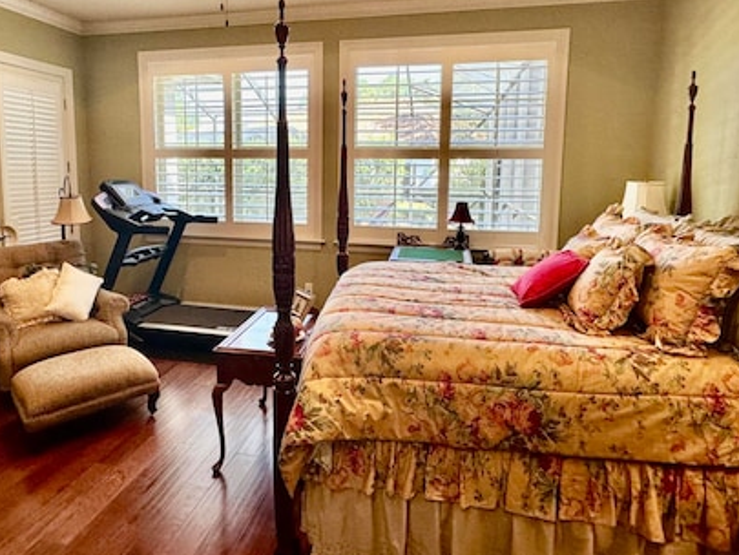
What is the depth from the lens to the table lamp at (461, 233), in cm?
374.8
